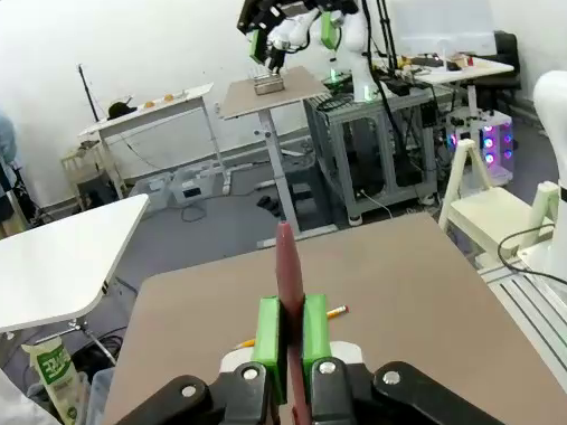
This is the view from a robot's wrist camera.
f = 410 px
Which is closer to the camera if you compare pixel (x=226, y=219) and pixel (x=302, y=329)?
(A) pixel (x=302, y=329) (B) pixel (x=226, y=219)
A
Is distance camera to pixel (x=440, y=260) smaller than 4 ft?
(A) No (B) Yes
B
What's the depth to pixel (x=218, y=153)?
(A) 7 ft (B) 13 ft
B
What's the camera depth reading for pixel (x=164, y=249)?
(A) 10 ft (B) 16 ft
A
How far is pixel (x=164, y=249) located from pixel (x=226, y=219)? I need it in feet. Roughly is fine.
2 ft.
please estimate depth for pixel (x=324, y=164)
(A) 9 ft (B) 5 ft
A
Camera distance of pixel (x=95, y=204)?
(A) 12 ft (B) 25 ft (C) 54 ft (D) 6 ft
A
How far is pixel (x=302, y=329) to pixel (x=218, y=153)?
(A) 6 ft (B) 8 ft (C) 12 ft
C
